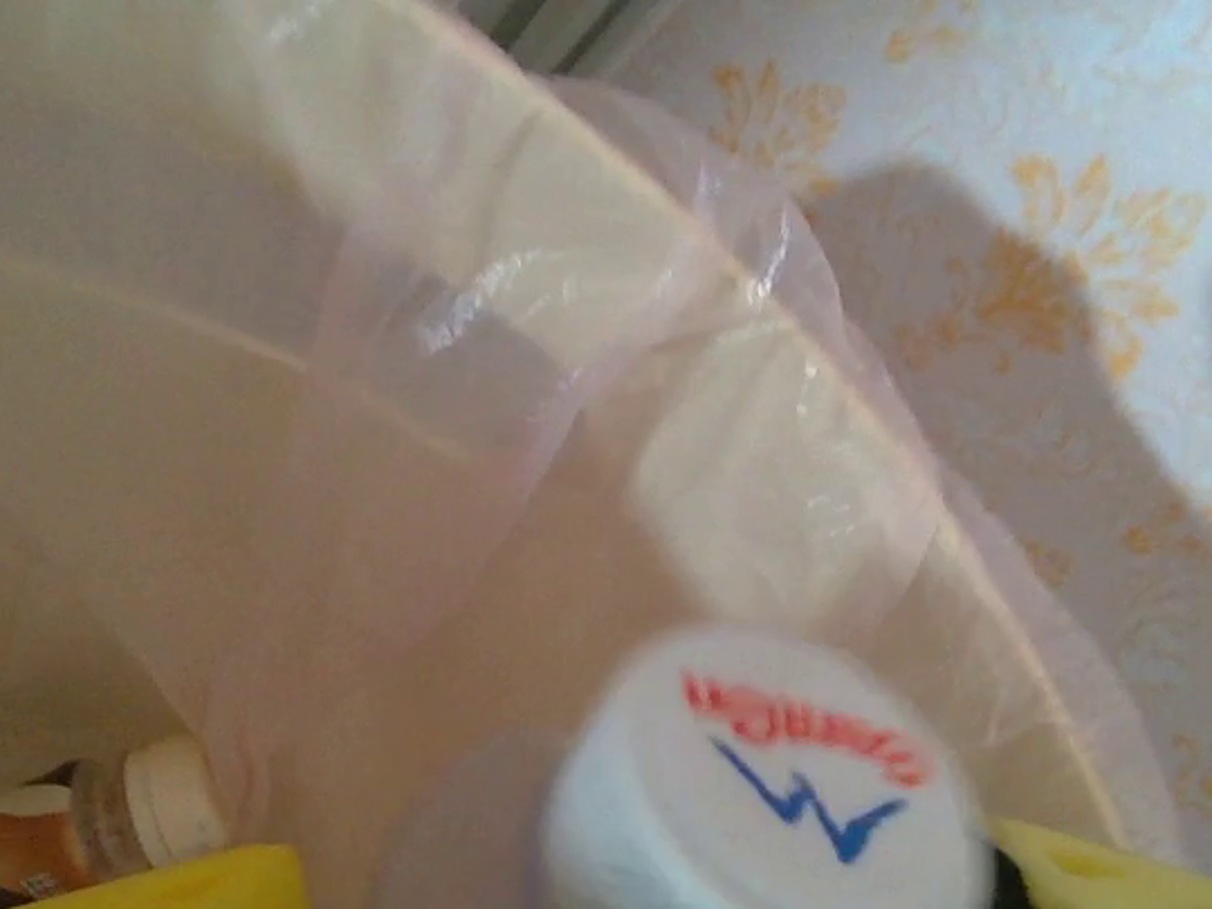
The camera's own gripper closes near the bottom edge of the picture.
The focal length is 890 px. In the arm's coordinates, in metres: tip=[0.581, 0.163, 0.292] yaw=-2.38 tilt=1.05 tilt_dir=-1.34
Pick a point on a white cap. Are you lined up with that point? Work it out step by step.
White cap: at (768, 865)
Spot straight below the gripper: (622, 867)
Gap right in the image: about -0.002 m
Gap up in the image: about -0.001 m
Image right, in the arm's axes = (cos(yaw), sin(yaw)) = (cos(-2.38), sin(-2.38)) = (-0.724, -0.690)
Image up, in the arm's axes = (-sin(yaw), cos(yaw)) = (0.690, -0.724)
Move = gap right * image right + gap up * image up = -0.002 * (-0.724, -0.690) + (-0.001) * (0.690, -0.724) = (0.001, 0.002) m
New position = tip + move = (0.581, 0.163) + (0.001, 0.002) = (0.582, 0.165) m
Length of the move = sqrt(0.001^2 + 0.002^2) = 0.002 m
Lined up (within 0.02 m)? 0.002 < 0.02, so yes
